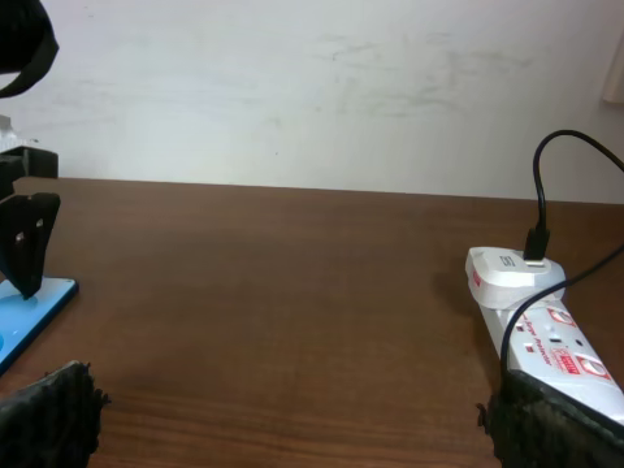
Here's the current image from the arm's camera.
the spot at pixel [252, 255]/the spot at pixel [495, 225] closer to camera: The spot at pixel [252, 255].
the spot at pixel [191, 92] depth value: 0.58 m.
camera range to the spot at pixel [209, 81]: 0.57 m.
